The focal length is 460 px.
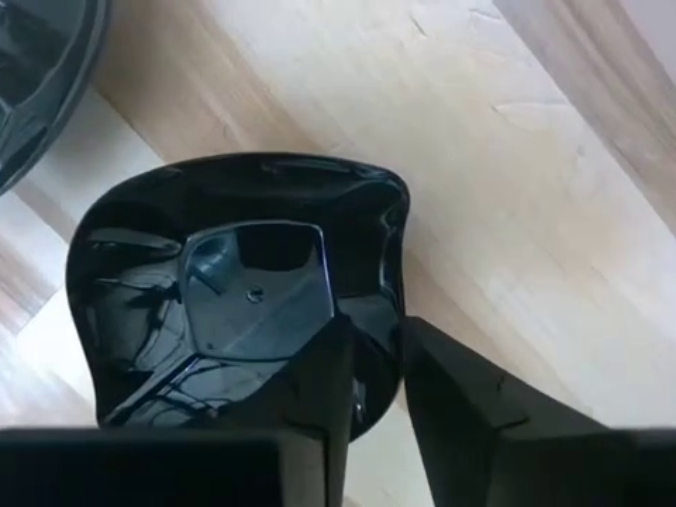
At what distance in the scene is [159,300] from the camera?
0.114 metres

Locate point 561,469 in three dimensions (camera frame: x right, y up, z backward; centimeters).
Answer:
(2.2, -2.2, -4.6)

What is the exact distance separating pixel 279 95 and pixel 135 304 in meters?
0.066

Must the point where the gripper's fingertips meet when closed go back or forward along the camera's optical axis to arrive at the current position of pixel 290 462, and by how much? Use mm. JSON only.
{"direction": "back", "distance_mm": 72}

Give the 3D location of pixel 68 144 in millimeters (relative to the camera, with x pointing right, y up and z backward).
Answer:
(-80, 32, -135)

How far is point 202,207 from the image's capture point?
0.107 meters

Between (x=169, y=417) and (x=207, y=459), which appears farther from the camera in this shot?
(x=169, y=417)

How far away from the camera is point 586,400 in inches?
5.45

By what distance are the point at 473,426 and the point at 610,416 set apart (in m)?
0.100

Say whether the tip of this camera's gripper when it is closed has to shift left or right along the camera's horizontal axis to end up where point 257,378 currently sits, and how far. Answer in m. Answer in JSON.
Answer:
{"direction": "left", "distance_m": 0.030}

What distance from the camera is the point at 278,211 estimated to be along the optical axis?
105 millimetres

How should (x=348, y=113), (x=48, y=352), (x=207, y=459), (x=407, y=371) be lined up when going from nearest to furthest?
1. (x=207, y=459)
2. (x=407, y=371)
3. (x=348, y=113)
4. (x=48, y=352)

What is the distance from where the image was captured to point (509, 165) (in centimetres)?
12.0

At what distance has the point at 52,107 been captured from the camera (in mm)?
107

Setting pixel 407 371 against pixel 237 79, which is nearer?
pixel 407 371

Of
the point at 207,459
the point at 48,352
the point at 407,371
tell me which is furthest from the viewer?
the point at 48,352

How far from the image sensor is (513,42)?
0.364 feet

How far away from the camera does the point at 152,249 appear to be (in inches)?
4.35

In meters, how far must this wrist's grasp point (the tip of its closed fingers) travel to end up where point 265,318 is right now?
0.028

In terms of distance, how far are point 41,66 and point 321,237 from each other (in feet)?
0.244

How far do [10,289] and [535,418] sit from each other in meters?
0.168

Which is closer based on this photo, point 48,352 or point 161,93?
point 161,93

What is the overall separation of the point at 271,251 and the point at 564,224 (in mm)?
78

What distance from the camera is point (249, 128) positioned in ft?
0.415

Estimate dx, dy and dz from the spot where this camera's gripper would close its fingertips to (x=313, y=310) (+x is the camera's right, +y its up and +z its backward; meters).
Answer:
(-0.015, 0.005, -0.001)

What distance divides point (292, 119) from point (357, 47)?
0.97 inches

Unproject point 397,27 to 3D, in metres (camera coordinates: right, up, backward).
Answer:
(0.015, 0.056, -0.113)
